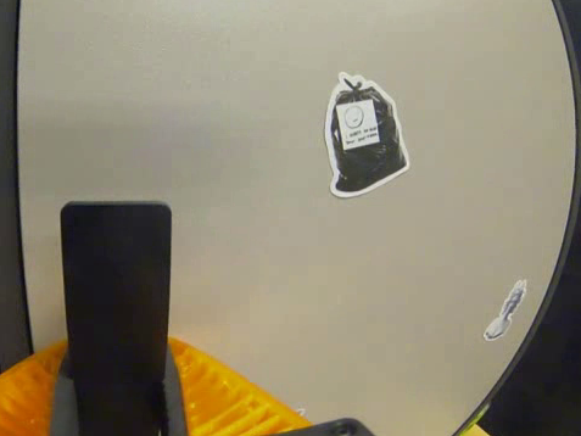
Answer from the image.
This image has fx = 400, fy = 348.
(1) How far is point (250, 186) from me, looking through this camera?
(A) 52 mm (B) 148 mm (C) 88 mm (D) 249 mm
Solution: B
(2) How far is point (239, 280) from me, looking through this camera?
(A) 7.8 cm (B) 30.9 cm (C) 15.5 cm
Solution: C
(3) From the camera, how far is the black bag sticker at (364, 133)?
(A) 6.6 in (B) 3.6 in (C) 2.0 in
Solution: A
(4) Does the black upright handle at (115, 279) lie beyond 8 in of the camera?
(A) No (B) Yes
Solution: A
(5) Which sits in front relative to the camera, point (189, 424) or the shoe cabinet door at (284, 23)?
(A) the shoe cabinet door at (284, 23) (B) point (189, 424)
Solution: B
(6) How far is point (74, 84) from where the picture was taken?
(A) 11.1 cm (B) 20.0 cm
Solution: A
